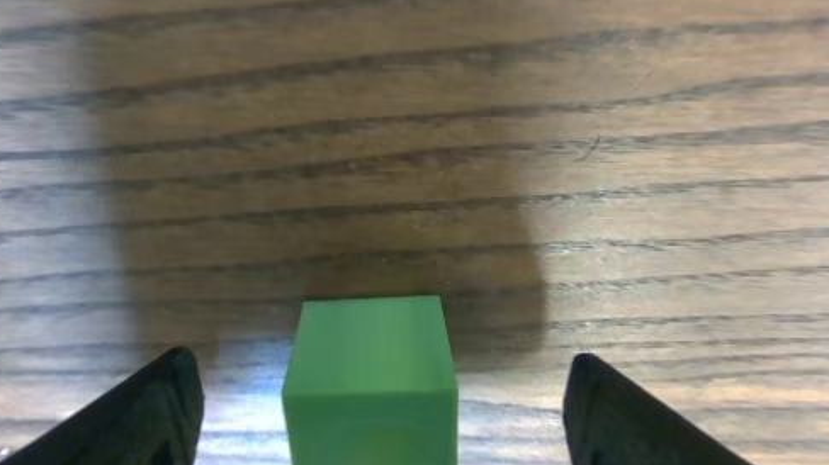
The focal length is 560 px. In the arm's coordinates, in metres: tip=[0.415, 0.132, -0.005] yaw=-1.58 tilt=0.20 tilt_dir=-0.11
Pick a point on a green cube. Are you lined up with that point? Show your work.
Green cube: at (369, 379)
Going straight down, the gripper lands at: (381, 381)
Error right in the image ≈ -0.002 m
Error up in the image ≈ 0.010 m
Image right, in the arm's axes = (cos(yaw), sin(yaw)) = (cos(-1.58), sin(-1.58)) = (-0.009, -1.000)
Image up, in the arm's axes = (-sin(yaw), cos(yaw)) = (1.000, -0.009)
Move = error right * image right + error up * image up = -0.002 * (-0.009, -1.000) + 0.010 * (1.000, -0.009) = (0.010, 0.002) m
New position = tip + move = (0.415, 0.132) + (0.010, 0.002) = (0.425, 0.134) m
Length of the move = sqrt(0.010^2 + 0.002^2) = 0.010 m
Lined up (within 0.02 m)? 0.010 < 0.02, so yes
